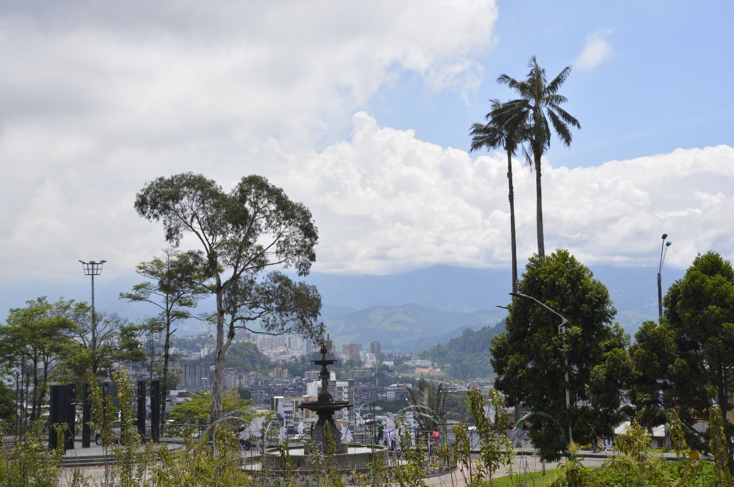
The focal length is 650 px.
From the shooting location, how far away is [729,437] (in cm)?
1844

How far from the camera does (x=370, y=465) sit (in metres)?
12.3

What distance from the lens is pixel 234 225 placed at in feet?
123

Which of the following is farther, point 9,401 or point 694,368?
point 9,401

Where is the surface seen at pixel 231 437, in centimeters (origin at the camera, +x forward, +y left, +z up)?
(1426, 298, -428)

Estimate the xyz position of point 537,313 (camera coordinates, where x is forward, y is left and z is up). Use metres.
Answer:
(22.47, -5.91, -2.42)

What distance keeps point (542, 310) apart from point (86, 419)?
2560cm

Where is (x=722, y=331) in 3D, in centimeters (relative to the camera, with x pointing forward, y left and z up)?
(1822, -1001, -248)

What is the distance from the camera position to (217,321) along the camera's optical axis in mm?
37219

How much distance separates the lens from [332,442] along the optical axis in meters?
12.1

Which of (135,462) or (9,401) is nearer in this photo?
(135,462)

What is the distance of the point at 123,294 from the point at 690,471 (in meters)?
43.0

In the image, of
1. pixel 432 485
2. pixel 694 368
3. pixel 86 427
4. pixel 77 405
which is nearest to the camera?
pixel 694 368

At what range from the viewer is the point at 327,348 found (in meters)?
30.1

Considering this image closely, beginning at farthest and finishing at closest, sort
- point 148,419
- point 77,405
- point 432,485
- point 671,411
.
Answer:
point 148,419
point 77,405
point 432,485
point 671,411

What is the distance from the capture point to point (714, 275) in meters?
19.8

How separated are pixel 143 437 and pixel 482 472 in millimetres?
20882

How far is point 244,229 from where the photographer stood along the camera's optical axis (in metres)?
38.0

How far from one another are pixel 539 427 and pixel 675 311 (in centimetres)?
626

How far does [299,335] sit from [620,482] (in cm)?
2694

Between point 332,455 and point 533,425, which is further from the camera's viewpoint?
point 533,425

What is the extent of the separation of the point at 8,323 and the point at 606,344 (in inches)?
1585

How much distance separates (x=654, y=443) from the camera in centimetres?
3872
